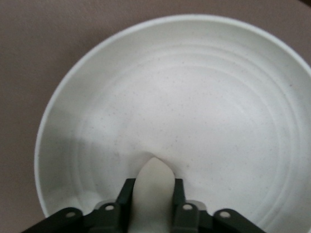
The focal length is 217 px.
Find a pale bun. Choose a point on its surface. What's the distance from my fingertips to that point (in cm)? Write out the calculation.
Where the fingertips would meet: at (153, 200), depth: about 16.4 cm
Pale bun: at (151, 174), depth: about 14.2 cm
Forward = object depth - fingertip depth = 14.2 - 16.4 = -2.2 cm
Right of the fingertips: about 0.0 cm
Down from the fingertips: about -2.5 cm
Total distance = sqrt(forward^2 + right^2 + down^2) = sqrt((-2.2)^2 + 0.0^2 + (-2.5)^2) = 3.3 cm
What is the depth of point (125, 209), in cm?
12.6
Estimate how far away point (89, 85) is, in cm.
13.3
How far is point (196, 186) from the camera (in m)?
0.162
